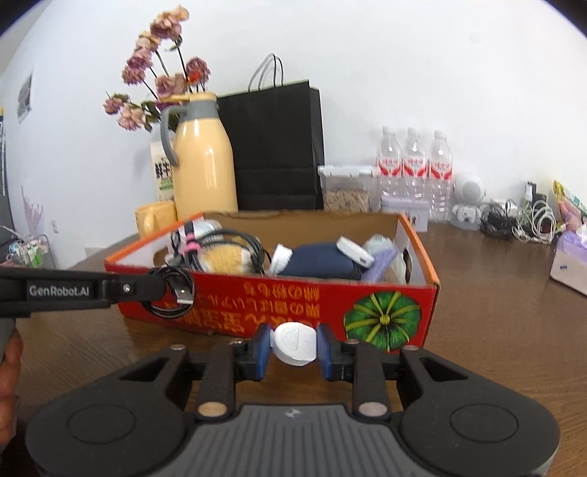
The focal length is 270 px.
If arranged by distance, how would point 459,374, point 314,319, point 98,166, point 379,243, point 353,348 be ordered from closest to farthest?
point 459,374 → point 353,348 → point 314,319 → point 379,243 → point 98,166

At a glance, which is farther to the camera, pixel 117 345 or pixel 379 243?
pixel 379 243

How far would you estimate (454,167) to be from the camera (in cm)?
56.9

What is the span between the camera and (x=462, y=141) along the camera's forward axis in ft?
1.759

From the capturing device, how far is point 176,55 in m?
0.637

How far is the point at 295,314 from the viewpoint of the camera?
0.695 ft

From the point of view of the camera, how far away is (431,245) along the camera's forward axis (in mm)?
461

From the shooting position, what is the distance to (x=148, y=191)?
869mm

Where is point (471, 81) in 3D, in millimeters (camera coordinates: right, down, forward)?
(446, -462, 461)

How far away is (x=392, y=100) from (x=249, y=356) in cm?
68.4

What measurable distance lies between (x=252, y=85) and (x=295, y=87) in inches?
7.80

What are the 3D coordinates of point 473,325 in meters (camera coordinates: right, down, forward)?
(0.188, 0.064, 0.236)

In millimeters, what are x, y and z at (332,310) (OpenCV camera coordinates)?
(29, 34, 202)

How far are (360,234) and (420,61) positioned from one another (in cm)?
51.6

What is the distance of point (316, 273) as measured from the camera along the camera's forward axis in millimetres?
231

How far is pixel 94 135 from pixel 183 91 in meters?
0.710

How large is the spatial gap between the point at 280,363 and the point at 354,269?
0.099m

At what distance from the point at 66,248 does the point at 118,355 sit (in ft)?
5.138

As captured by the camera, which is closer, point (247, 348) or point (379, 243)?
point (247, 348)

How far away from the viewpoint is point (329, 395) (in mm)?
181

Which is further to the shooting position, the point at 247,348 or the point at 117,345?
the point at 117,345

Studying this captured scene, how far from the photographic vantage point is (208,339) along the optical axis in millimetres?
244

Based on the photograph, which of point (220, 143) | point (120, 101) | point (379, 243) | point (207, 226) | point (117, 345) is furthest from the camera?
point (120, 101)
